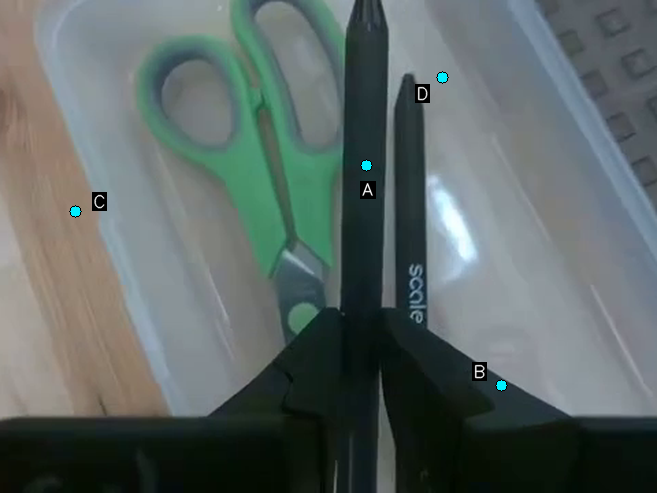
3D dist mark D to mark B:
11.8 centimetres
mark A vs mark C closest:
mark A
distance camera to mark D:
15.5 centimetres
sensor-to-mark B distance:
6.9 centimetres
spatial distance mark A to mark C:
11.9 centimetres
